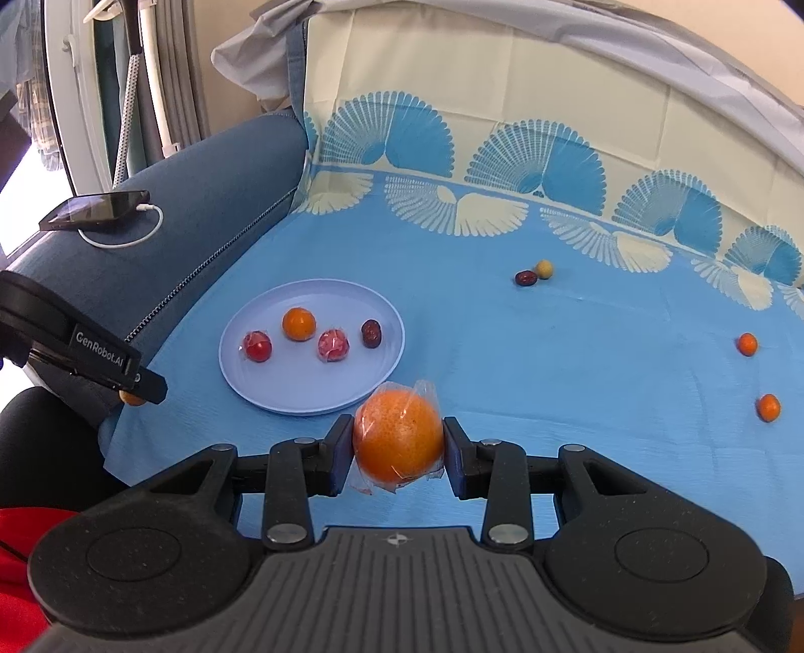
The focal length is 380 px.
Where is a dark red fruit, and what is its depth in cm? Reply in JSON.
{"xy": [258, 347], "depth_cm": 37.9}
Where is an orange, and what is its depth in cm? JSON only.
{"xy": [397, 436], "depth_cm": 11.9}
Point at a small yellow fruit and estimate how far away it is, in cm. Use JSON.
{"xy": [542, 268], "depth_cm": 50.8}
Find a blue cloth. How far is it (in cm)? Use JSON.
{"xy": [621, 363], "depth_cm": 39.8}
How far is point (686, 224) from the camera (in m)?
0.587
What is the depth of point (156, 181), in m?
0.406
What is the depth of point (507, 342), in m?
0.426
